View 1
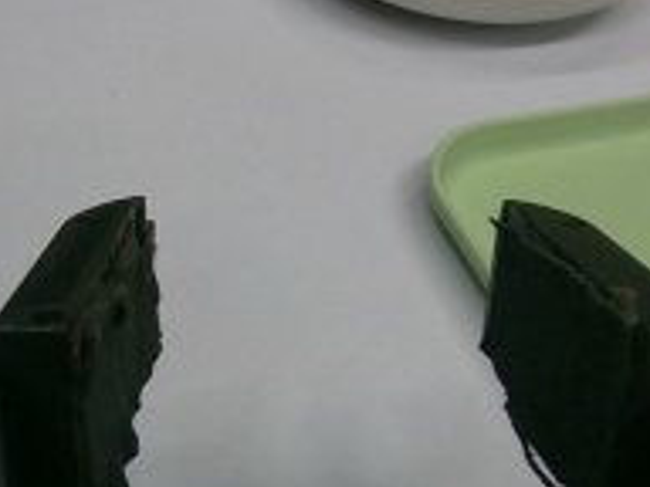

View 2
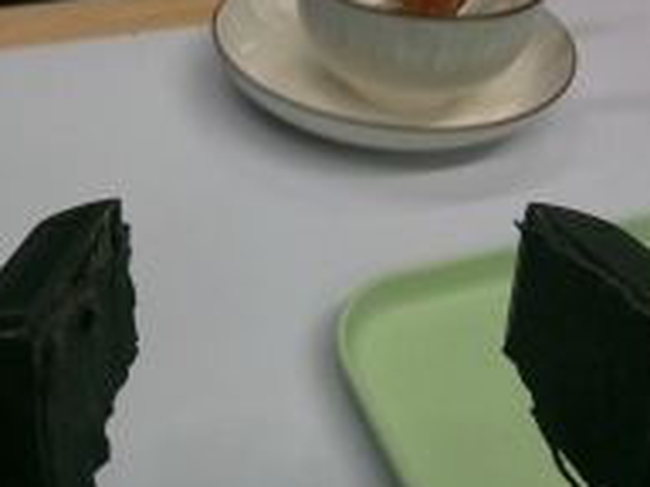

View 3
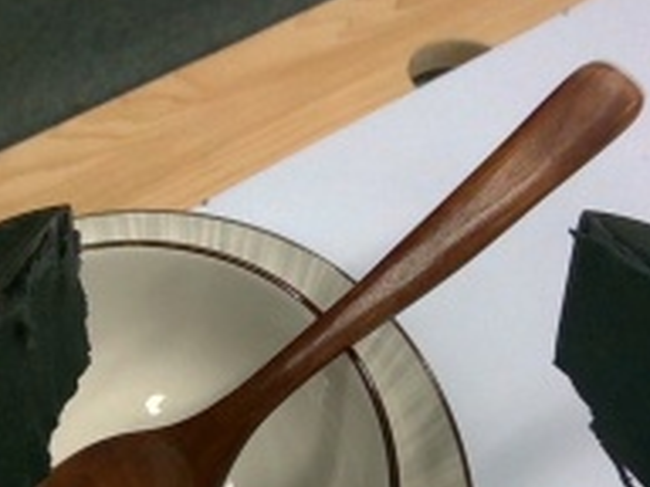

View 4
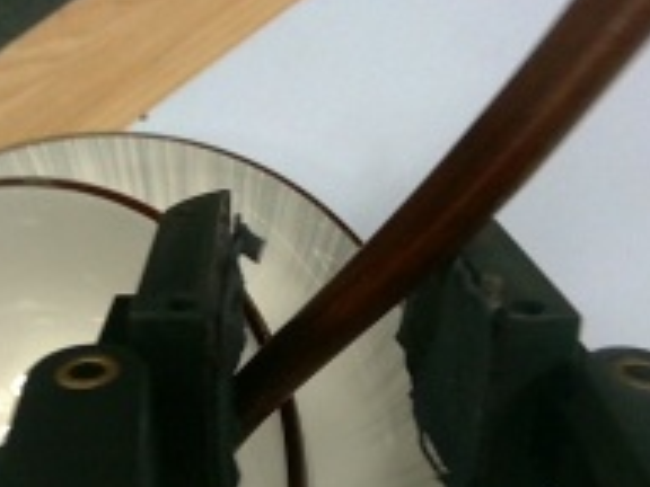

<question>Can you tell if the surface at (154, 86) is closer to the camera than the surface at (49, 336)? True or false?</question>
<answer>false</answer>
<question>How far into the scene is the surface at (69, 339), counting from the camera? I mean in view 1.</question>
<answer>approximately 7.1 centimetres</answer>
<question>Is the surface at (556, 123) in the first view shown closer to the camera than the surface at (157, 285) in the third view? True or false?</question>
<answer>false</answer>
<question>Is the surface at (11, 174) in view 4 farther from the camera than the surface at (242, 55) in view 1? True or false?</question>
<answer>false</answer>
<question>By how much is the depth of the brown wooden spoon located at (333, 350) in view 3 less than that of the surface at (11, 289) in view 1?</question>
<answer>6.1 centimetres</answer>
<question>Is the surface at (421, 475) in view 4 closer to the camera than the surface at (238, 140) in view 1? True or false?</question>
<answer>true</answer>
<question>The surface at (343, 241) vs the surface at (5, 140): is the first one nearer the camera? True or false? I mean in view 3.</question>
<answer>true</answer>
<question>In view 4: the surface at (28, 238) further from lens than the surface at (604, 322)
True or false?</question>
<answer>false</answer>
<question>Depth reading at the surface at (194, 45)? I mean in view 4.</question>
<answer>approximately 27.2 centimetres</answer>
